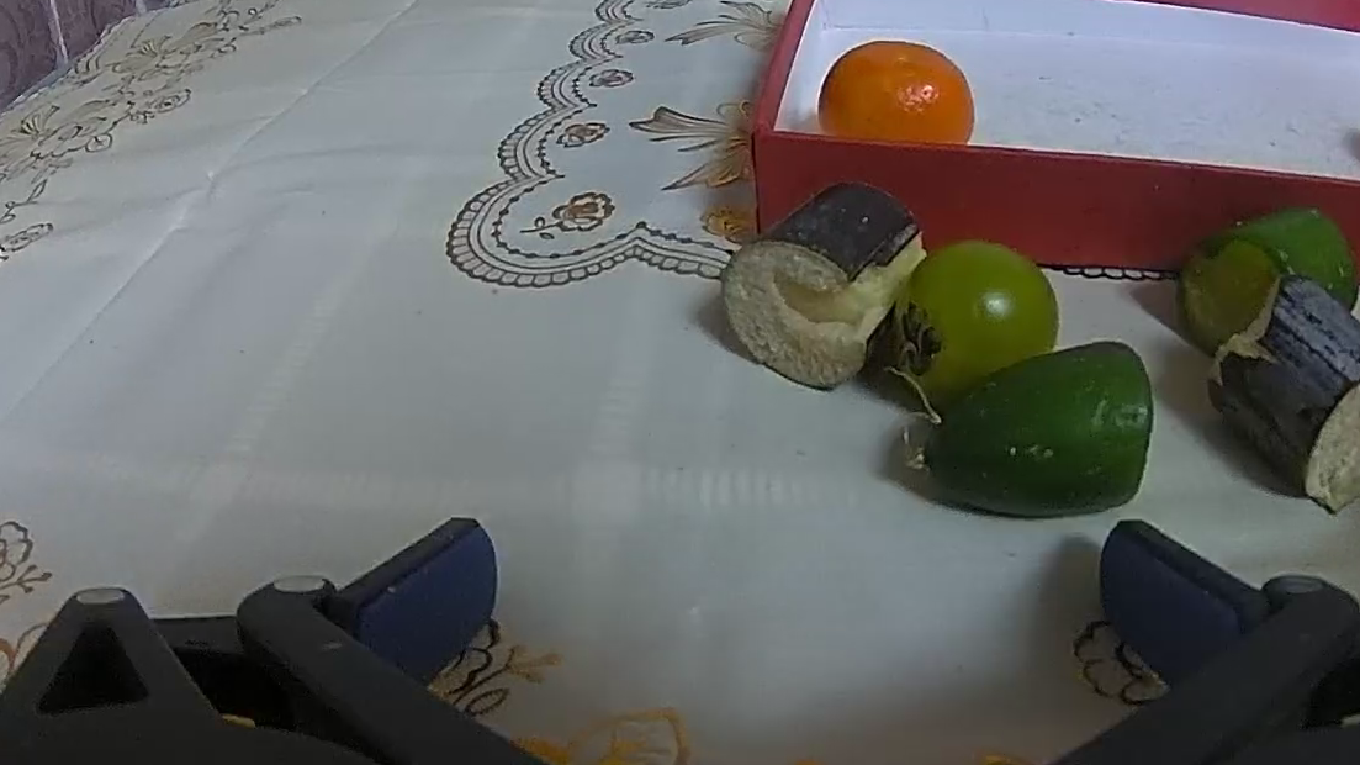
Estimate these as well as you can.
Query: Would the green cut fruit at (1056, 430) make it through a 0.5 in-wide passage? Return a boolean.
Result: false
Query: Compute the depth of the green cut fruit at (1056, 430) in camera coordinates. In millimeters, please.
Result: 147 mm
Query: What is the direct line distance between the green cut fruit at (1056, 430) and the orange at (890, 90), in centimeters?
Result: 12.6 cm
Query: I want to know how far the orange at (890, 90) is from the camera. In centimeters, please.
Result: 24.5 cm
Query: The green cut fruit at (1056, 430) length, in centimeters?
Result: 4.0 cm
